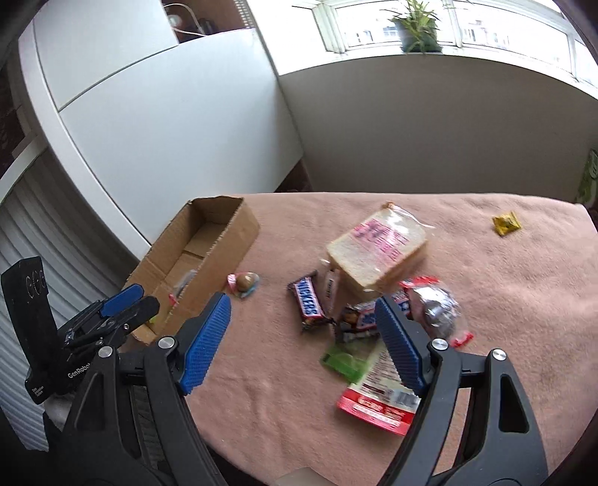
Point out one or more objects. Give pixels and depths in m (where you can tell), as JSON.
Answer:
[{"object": "red-and-white pouch", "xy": [378, 396], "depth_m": 0.163}, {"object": "yellow packet", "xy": [505, 223]}, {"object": "foil-filled packet", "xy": [437, 308], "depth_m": 0.172}, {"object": "bagged bread slice", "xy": [378, 249], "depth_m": 0.236}]

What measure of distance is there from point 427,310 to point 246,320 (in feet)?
0.686

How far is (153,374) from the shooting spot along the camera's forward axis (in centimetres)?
5.3

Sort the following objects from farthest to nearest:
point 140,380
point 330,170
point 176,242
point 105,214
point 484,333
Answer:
point 330,170, point 176,242, point 105,214, point 484,333, point 140,380

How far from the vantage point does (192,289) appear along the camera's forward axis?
0.262 meters

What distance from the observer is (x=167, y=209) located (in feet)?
1.357

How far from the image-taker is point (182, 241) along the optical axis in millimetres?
409

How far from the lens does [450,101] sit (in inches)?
17.49

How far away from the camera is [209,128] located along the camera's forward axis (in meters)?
0.471

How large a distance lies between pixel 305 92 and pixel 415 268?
644 millimetres

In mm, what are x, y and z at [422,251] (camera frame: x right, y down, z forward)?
(136, 15, 231)

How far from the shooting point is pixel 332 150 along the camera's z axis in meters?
0.757

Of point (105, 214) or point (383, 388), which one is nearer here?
point (383, 388)

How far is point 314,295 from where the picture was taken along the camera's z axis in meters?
0.246

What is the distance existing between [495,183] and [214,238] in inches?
31.84

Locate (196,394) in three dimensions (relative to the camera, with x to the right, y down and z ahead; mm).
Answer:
(-126, 190, 212)

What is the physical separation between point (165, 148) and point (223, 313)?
1.413 ft

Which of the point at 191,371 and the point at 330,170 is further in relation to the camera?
the point at 330,170
